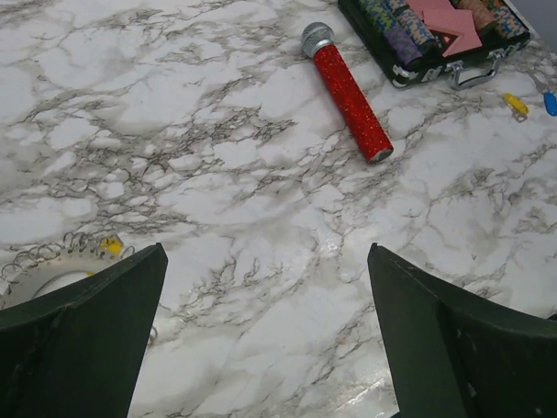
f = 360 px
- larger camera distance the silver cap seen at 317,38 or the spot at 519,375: the silver cap seen at 317,38
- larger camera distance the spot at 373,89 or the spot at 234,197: the spot at 373,89
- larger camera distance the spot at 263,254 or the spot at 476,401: the spot at 263,254
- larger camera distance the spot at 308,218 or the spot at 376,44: the spot at 376,44
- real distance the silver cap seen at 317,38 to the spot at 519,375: 0.548 metres
